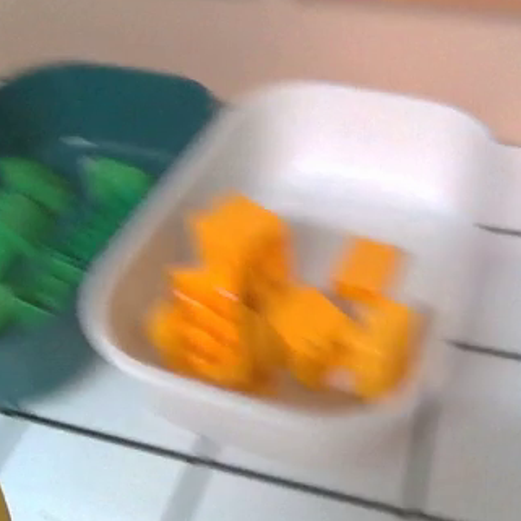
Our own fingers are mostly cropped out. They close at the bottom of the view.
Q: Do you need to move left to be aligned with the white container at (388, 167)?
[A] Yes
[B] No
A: B
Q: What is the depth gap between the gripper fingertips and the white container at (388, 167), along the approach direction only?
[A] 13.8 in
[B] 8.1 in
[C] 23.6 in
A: A
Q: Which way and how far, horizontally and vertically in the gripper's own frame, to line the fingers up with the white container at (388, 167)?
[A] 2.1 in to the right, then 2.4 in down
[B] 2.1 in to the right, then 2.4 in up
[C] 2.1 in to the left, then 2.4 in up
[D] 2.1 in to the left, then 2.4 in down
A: A
